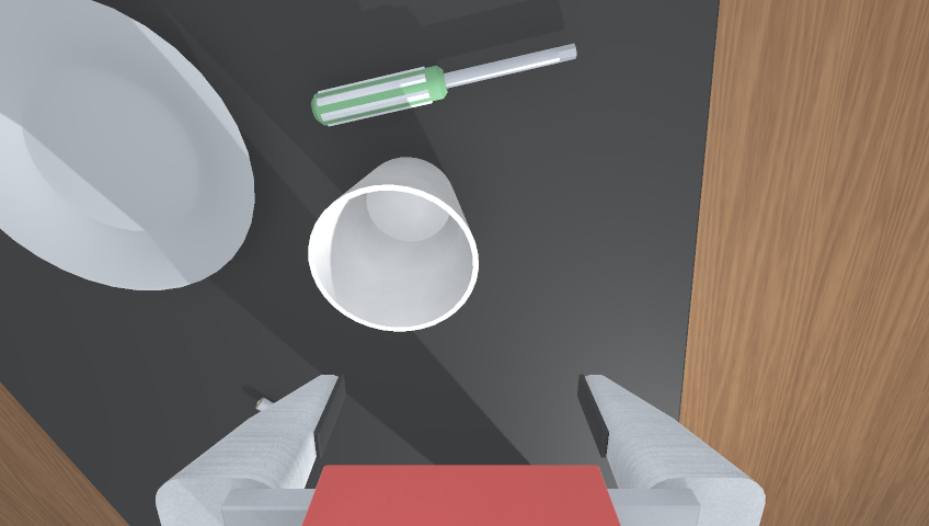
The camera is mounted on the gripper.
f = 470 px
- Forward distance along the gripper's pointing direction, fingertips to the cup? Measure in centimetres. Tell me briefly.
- Something like 16.6 centimeters.
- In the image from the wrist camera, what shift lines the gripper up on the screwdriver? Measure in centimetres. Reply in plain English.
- Needs 2.4 centimeters left and 10.2 centimeters up to point at the screwdriver.
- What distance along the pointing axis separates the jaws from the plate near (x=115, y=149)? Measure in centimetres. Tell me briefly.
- 16.3 centimeters more.
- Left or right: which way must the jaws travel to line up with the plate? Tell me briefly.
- Going by the photo, left.
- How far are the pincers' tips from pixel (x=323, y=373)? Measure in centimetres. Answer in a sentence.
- The gap is 26.7 centimeters.
